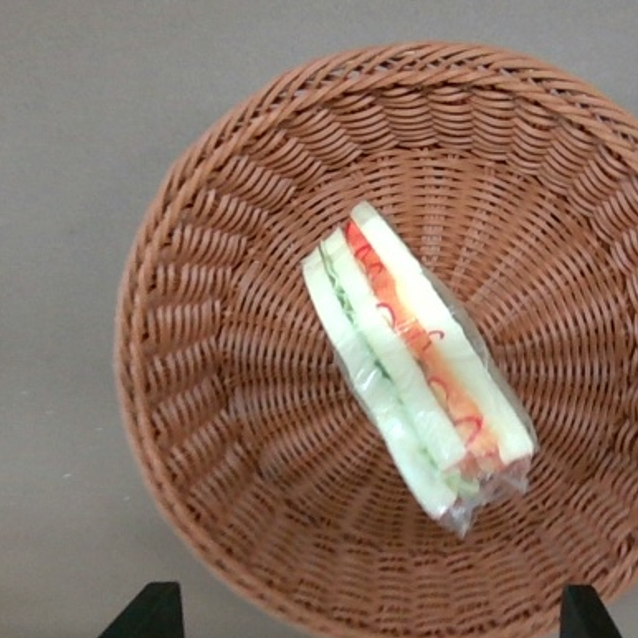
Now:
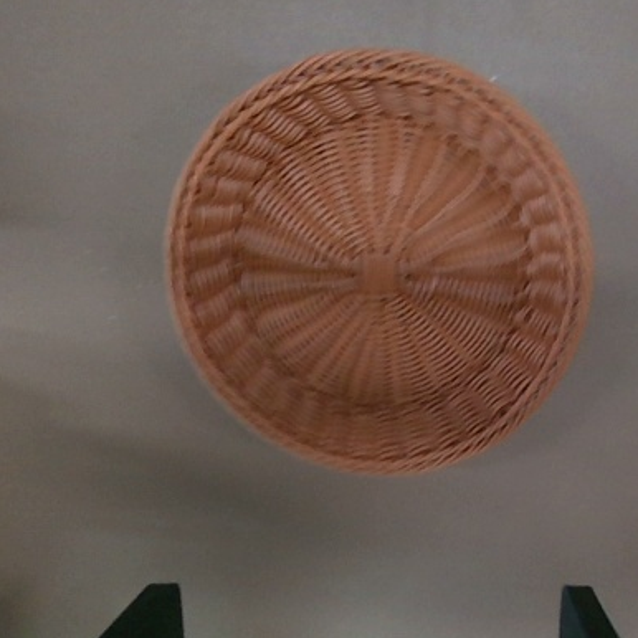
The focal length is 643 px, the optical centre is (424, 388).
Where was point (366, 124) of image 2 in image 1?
[377, 164]
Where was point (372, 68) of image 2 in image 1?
[378, 73]
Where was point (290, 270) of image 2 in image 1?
[297, 379]
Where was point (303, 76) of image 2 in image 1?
[280, 101]
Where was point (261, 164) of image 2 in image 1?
[240, 240]
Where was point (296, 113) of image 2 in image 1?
[278, 159]
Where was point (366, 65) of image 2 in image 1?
[368, 71]
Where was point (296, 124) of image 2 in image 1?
[281, 177]
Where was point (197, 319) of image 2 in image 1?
[173, 468]
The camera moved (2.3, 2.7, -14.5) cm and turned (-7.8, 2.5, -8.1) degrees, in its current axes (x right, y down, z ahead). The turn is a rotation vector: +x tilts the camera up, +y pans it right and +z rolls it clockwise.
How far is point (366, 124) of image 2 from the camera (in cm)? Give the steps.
Match in image 1: (377, 164)
Lens distortion: small
Without the rotation = (377, 164) rotated by (7.8, -2.5, 8.1) degrees = (386, 53)
Disparity in y = 53 - 124 = -71 px
Pixels from centre = 53 - 388 = -335 px
Depth = (focal length × move down - pixels from centre × move ahead) / disparity = (643 × 2.7 - (-335) × (-14.5)) / (-71) = (1736.1 - 4857.5) / (-71) = -3121.4 / (-71) = 44.0 cm
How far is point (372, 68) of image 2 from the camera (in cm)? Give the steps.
Match in image 1: (378, 73)
Lens distortion: small
Without the rotation = (378, 73) rotated by (7.8, -2.5, 8.1) degrees = (400, -51)
Disparity in y = -51 - 68 = -119 px
Pixels from centre = -51 - 388 = -439 px
Depth = (focal length × move down - pixels from centre × move ahead) / disparity = (643 × 2.7 - (-439) × (-14.5)) / (-119) = (1736.1 - 6365.5) / (-119) = -4629.4 / (-119) = 38.9 cm
